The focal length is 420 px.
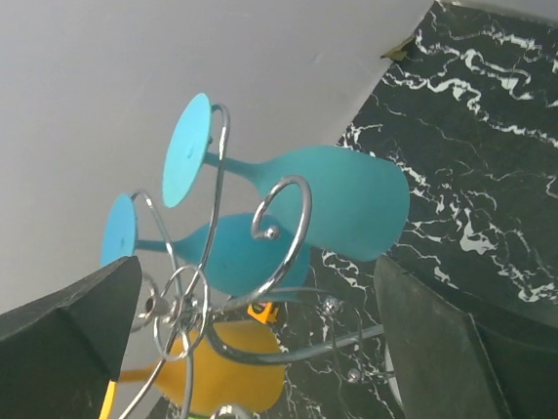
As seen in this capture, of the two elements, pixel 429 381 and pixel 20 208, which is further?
pixel 20 208

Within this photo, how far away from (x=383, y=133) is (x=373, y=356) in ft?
1.006

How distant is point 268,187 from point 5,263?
0.475m

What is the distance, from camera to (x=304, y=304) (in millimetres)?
628

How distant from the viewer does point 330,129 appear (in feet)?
2.235

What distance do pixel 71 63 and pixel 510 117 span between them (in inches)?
19.87

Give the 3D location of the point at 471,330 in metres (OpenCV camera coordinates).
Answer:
(0.037, 0.023, 0.083)

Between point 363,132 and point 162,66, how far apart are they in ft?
1.008

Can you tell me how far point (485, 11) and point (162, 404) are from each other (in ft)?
2.848

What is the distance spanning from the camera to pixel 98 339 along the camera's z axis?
0.110 m

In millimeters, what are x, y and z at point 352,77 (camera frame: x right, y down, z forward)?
(111, -200, 646)

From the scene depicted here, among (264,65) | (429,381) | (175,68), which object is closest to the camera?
(429,381)

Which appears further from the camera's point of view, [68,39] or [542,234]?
[68,39]

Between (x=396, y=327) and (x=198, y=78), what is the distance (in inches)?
19.58

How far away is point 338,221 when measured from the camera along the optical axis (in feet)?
0.992

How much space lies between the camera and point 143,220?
628mm

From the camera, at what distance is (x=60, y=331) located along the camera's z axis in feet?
0.293

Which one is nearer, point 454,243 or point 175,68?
point 454,243

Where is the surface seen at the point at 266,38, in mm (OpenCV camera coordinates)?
(-17, -228, 564)

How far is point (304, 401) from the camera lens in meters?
0.570

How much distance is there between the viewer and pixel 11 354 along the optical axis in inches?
2.81

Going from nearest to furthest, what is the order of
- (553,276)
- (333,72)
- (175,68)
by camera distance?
1. (553,276)
2. (175,68)
3. (333,72)

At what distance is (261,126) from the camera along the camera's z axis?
0.631 metres
